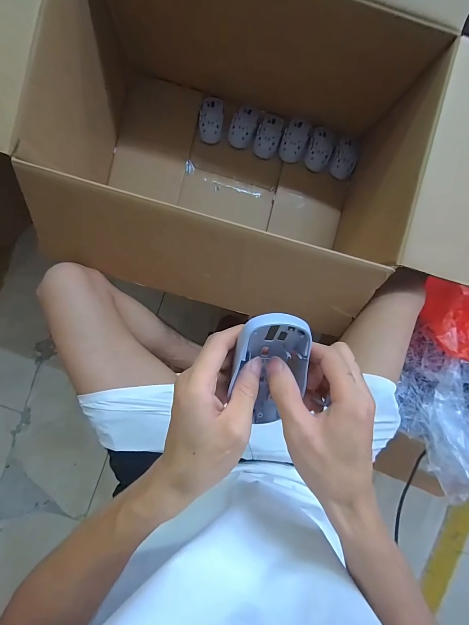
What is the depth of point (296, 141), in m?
0.689
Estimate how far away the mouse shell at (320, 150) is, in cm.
71.2
